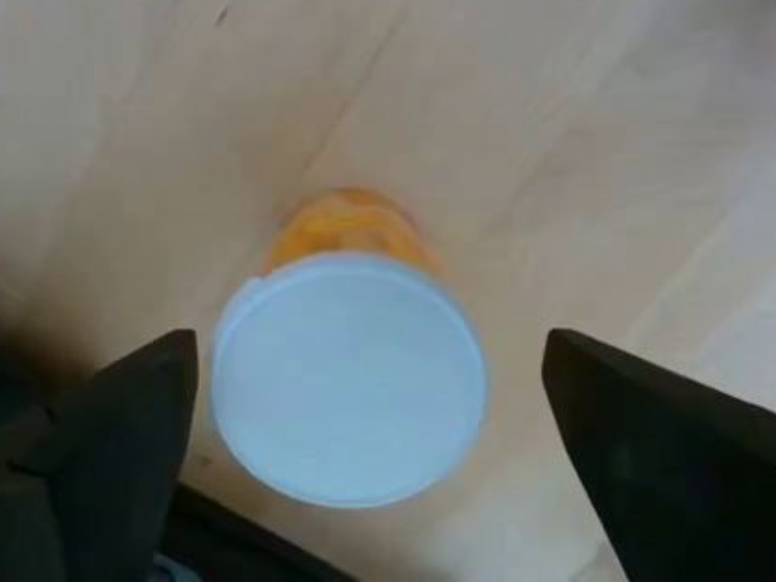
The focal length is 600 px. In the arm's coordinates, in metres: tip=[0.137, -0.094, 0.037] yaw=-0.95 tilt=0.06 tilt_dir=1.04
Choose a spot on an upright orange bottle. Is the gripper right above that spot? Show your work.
Upright orange bottle: at (348, 351)
Spot straight below the gripper: (361, 358)
Offset right in the picture ≈ -0.003 m
Offset up in the picture ≈ 0.010 m
Picture right, in the arm's axes = (cos(yaw), sin(yaw)) = (cos(-0.95), sin(-0.95)) = (0.582, -0.813)
Picture up, in the arm's axes = (-sin(yaw), cos(yaw)) = (0.813, 0.582)
Move = offset right · picture right + offset up · picture up = -0.003 · (0.582, -0.813) + 0.010 · (0.813, 0.582) = (0.006, 0.008) m
Goal = tip + move = (0.137, -0.094) + (0.006, 0.008) = (0.143, -0.086) m
Length of the move = √(0.006² + 0.008²) = 0.010 m
Lined up (within 0.02 m)? 0.010 < 0.02, so yes
